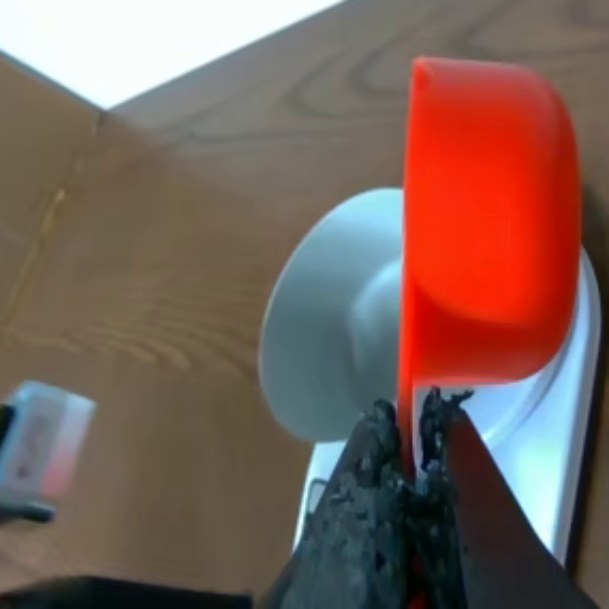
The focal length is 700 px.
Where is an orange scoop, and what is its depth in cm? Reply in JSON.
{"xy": [492, 172], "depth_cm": 9.3}
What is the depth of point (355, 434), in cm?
8.5
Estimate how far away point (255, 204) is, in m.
0.587
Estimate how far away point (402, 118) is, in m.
0.495
